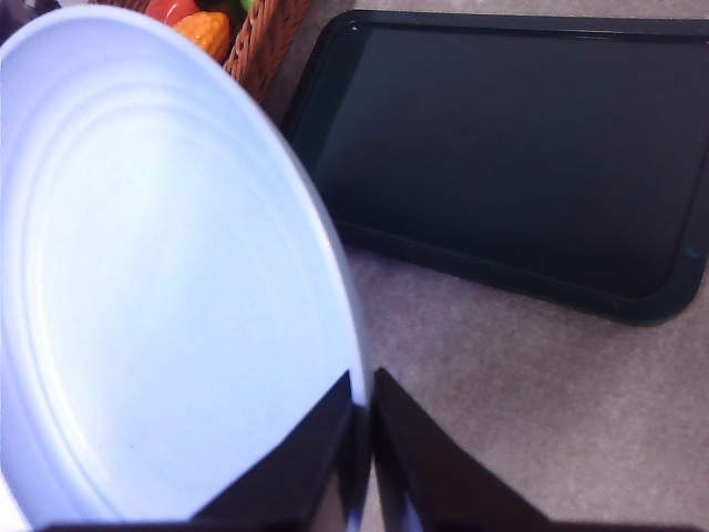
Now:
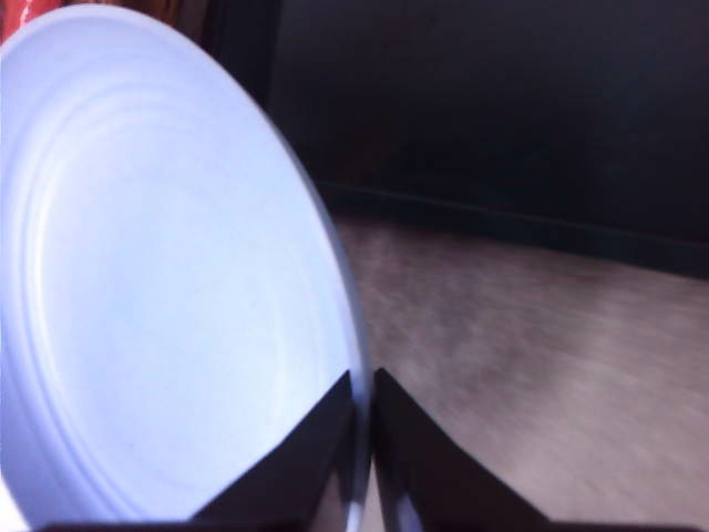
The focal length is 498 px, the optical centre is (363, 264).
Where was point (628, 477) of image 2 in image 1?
[570, 458]
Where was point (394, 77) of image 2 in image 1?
[433, 166]
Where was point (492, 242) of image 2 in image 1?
[490, 286]
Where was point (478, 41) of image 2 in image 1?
[496, 154]
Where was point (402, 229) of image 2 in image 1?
[424, 270]
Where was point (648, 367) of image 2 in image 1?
[589, 381]
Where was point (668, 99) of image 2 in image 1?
[616, 211]
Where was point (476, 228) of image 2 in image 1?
[481, 275]
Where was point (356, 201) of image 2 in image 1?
[391, 245]
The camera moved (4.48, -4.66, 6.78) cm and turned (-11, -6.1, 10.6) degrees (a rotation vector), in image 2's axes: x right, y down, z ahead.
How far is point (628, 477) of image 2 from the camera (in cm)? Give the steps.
Same point in image 1: (570, 458)
Lens distortion: small
Without the rotation = (570, 458) rotated by (11, 6.1, -10.6) degrees = (648, 317)
Parallax in y = 317 - 477 = -160 px
Pixels from centre = 317 - 264 = 53 px
Depth = (focal length * move down - pixels from centre * move ahead) / parallax = (498 * (-4.66) - 53 * 6.78) / (-160) = (-2320.68 - 359.34) / (-160) = -2680.02 / (-160) = 16.8 cm
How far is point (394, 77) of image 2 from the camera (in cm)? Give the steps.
Same point in image 1: (433, 166)
Lens distortion: small
Without the rotation = (433, 166) rotated by (11, 6.1, -10.6) degrees = (464, 41)
Parallax in x = 464 - 394 = 70 px
Pixels from centre = 464 - 363 = 101 px
Depth = (focal length * move right - pixels from centre * move ahead) / parallax = (498 * 4.48 - 101 * 6.78) / 70 = (2231.04 - 684.78) / 70 = 1546.26 / 70 = 22.1 cm
